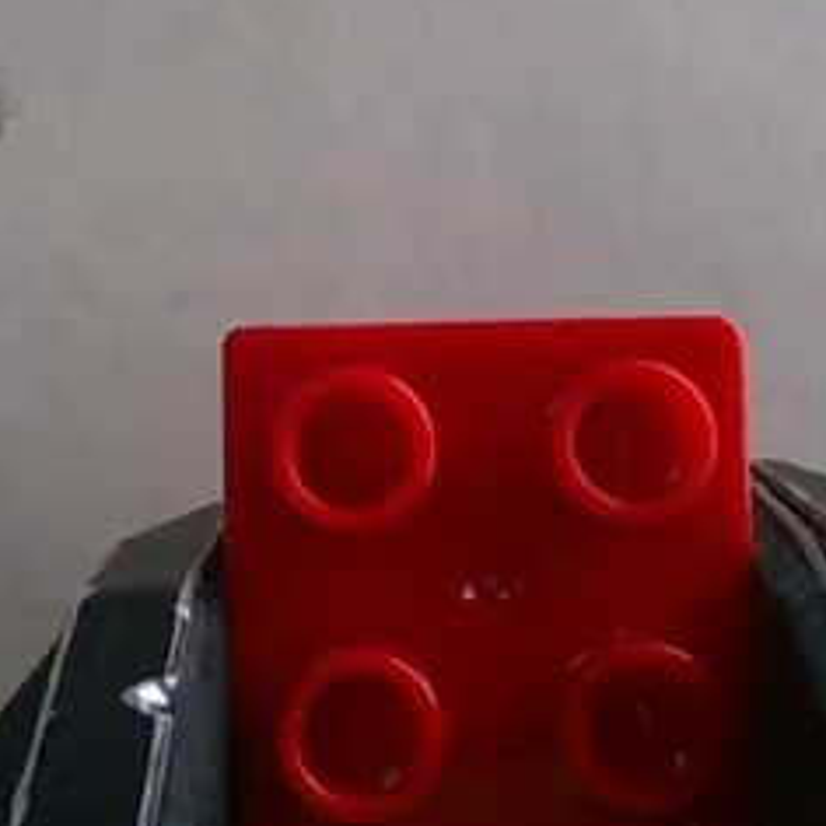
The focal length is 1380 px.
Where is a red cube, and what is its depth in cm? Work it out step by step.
Position in the image: (488, 582)
Edges: (229, 594), (751, 581)
Size in the image = √((751 - 229)² + (594 - 581)²) = 522 px
True size ≈ 3.0 cm
Distance = focal length × true size / size in the image = 1380 × 3.0 / 522 = 7.9 cm
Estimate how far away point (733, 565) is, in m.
0.079
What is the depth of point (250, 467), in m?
0.079
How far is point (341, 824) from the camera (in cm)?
7.9
